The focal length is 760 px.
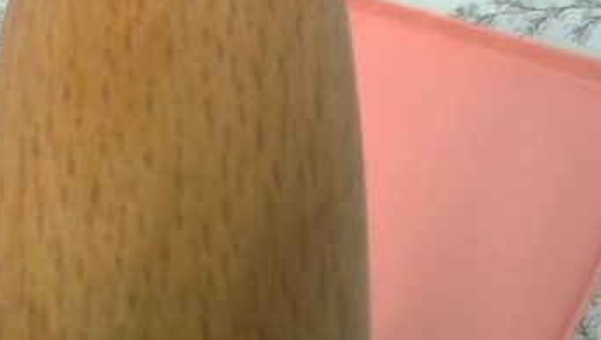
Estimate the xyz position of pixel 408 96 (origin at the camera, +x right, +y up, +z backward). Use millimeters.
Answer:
(58, 41, -439)

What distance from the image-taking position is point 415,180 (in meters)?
0.411

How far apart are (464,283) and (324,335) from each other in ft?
1.089

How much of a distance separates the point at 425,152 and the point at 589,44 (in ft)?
0.363

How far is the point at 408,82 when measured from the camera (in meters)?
0.445

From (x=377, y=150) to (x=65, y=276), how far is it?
0.377m

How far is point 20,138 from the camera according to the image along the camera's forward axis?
56 millimetres

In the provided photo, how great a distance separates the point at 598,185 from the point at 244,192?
36.9cm

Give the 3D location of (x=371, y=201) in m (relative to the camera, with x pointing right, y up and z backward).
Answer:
(0.035, -0.016, -0.408)

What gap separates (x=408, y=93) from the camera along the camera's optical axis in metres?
0.441

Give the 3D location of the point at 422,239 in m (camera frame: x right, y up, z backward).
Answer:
(0.058, -0.035, -0.393)

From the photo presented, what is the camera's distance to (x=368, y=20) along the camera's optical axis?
47.3 centimetres

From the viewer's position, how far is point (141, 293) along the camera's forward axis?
0.052 meters

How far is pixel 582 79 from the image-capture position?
0.428 meters

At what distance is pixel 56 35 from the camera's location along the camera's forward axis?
58 millimetres

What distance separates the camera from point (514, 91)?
430 millimetres

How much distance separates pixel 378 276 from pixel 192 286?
341 mm

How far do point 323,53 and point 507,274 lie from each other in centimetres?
33.3
